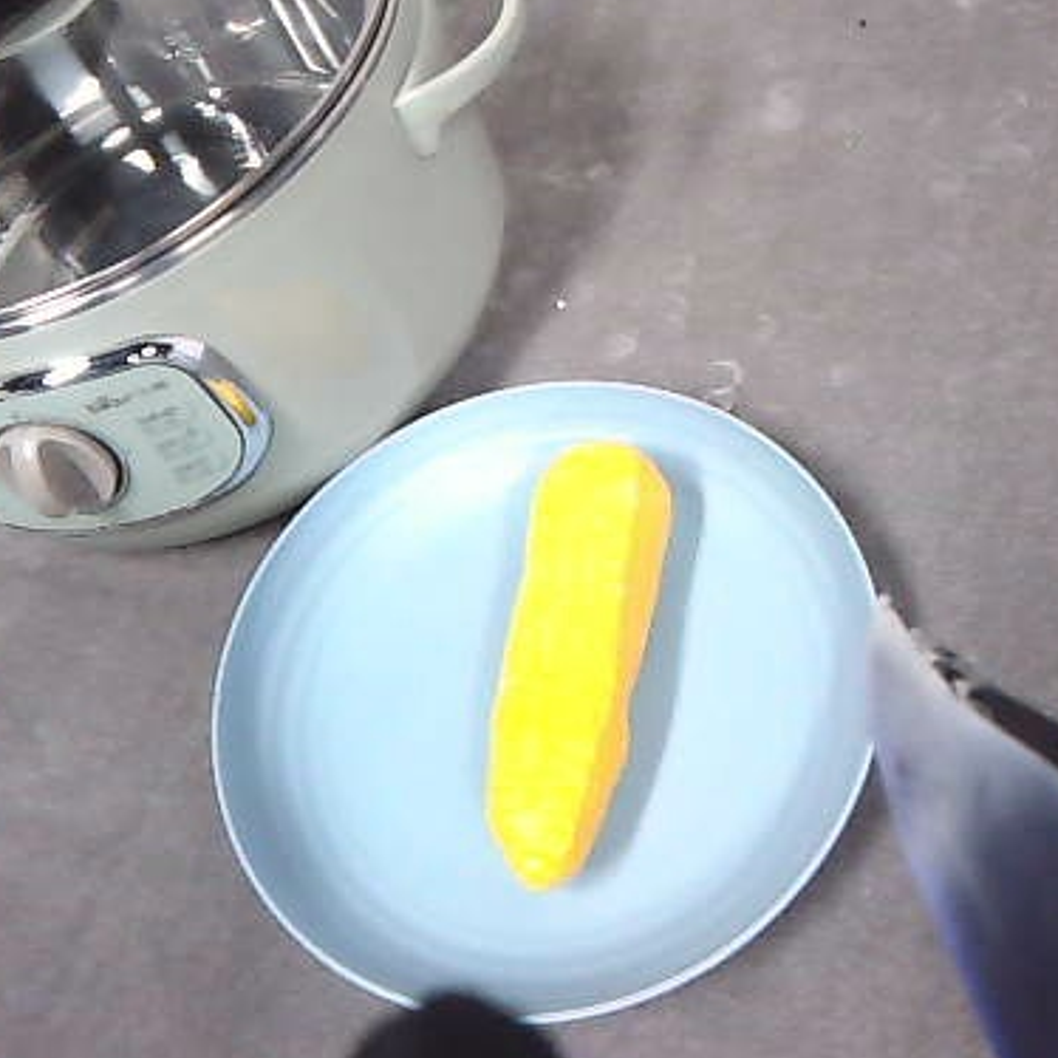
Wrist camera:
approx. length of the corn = 13.1cm
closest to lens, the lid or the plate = the plate
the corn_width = 3.8cm
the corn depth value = 35.4cm
